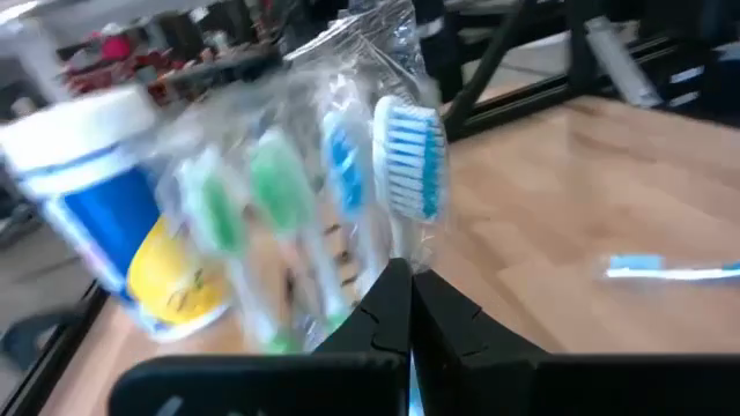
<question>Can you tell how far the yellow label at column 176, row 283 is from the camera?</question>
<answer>31.5 cm</answer>
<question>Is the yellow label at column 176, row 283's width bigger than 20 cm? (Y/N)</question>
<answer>N</answer>
